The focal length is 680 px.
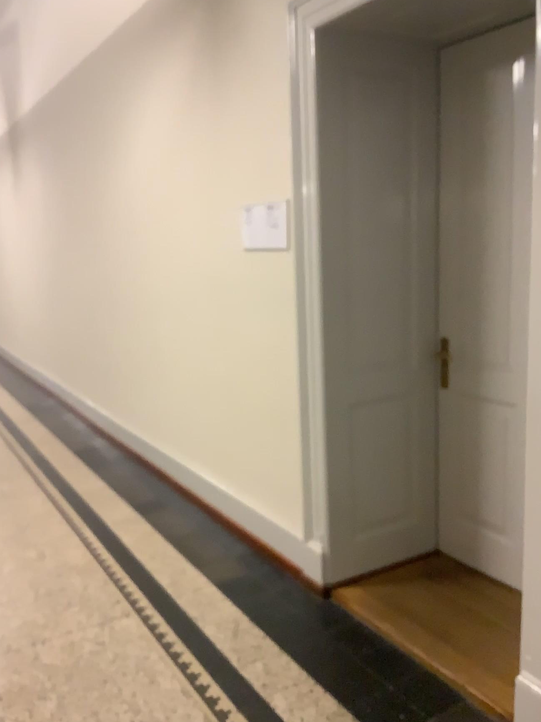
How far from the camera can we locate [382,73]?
2.78 meters

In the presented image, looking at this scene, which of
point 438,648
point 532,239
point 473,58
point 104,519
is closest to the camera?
point 532,239

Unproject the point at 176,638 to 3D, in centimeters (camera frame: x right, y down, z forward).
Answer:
(-37, 111, 271)

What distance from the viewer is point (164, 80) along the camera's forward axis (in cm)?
399

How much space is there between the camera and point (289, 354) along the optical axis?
307cm

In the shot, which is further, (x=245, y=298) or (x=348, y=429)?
(x=245, y=298)

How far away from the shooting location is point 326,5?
248 cm

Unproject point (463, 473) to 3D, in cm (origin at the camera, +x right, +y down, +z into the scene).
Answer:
(88, 51, 307)

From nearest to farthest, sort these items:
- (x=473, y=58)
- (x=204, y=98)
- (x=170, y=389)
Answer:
(x=473, y=58) < (x=204, y=98) < (x=170, y=389)

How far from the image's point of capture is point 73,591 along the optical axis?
122 inches

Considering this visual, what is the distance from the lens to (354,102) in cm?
272

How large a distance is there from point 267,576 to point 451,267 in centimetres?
165

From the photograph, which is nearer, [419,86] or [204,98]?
[419,86]

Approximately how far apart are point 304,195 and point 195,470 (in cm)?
205

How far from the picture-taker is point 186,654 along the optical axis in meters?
2.61

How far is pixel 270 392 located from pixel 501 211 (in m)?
1.33

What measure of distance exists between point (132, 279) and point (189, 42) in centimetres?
176

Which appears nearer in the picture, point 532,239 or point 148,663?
point 532,239

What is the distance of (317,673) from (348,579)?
2.05 ft

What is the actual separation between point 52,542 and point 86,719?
149 cm

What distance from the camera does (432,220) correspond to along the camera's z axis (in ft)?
10.0

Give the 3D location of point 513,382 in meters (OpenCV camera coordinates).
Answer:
(0.99, 0.09, 2.74)

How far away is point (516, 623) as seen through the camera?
265 centimetres
